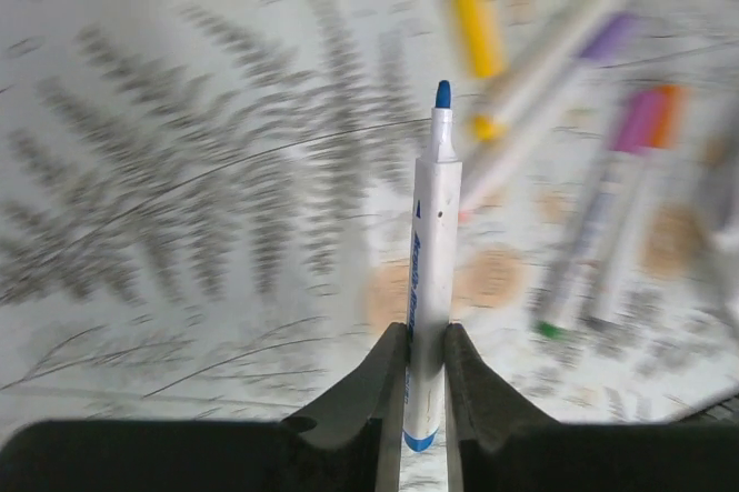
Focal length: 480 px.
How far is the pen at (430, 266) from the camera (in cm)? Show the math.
Real span ≈ 1.2 cm
Endpoints: (411, 265), (454, 268)
Apparent span = √((454 − 411)² + (268 − 265)²) = 43 px
Depth = focal length × real span ÷ apparent span = 480 × 1.2 ÷ 43 = 13.4 cm
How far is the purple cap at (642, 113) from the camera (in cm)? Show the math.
Real span ≈ 3.1 cm
Endpoints: (627, 151), (652, 89)
Apparent span = √((652 − 627)² + (151 − 89)²) = 67 px
Depth = focal length × real span ÷ apparent span = 480 × 3.1 ÷ 67 = 22.2 cm
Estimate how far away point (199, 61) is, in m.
0.155
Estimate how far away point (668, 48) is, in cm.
22.7
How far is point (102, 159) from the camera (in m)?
0.151
